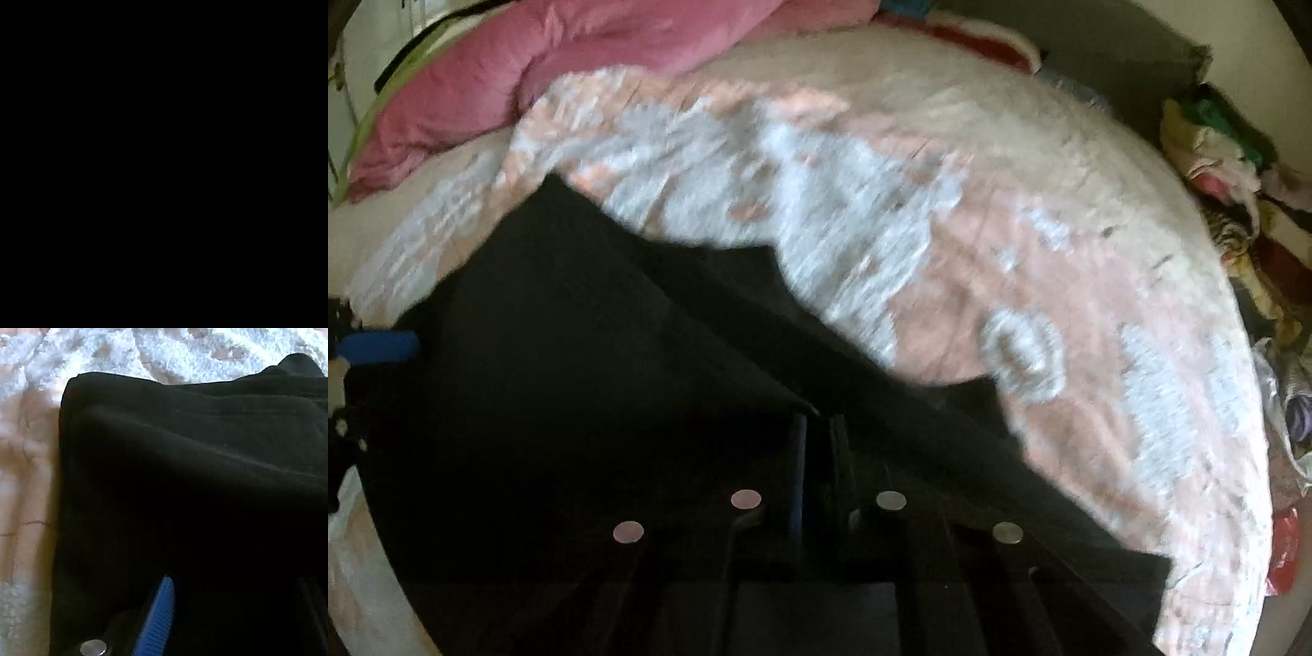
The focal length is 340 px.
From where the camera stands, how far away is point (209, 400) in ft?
0.64

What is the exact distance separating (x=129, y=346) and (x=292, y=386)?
0.15 metres

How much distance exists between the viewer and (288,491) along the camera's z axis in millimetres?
123

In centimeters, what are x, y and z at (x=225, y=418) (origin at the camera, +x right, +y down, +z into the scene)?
(3.3, -4.0, 18.3)

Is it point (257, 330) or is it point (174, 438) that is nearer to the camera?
point (174, 438)

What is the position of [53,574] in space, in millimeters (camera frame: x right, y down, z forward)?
(-48, 34, 139)

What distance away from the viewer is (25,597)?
0.15m

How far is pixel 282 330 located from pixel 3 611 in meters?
0.33

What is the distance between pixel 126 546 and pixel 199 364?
17.9 centimetres

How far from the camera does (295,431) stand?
0.577 ft

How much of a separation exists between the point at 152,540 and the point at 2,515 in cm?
9.3

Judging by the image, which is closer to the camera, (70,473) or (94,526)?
(94,526)

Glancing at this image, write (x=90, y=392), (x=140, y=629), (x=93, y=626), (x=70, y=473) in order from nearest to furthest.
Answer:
1. (x=140, y=629)
2. (x=93, y=626)
3. (x=70, y=473)
4. (x=90, y=392)

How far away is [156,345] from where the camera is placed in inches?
11.14

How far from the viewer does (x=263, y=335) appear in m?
0.29

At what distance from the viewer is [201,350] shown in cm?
27.6

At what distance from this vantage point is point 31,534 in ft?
0.53

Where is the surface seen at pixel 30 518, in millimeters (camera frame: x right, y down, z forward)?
(-69, 13, 167)

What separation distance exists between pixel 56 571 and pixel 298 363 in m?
0.21

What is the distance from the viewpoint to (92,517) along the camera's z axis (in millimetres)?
152

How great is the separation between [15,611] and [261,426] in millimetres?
156

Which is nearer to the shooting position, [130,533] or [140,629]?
[140,629]

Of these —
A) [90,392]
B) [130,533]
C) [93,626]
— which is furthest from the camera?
[90,392]
